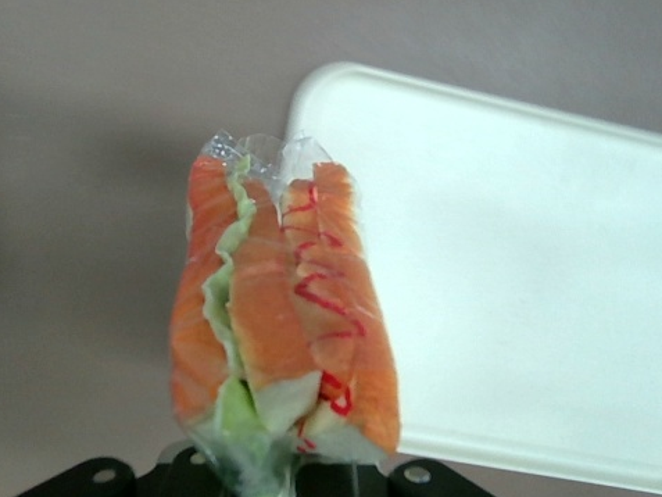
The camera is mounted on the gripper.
**Question:** Would you say the sandwich located at (282, 319) lies more than 20 cm from where the camera is? Write 1 for yes and 0 for no.
**Answer:** 0

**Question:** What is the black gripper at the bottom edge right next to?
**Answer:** It's right next to the lower end of the packaged bread rolls.

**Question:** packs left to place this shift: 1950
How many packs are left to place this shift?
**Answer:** 1950 packs

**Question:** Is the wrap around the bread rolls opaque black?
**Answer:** No, the wrap is clear plastic you can see through.

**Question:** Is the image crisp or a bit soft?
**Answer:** It's a bit soft and grainy, without much fine detail.

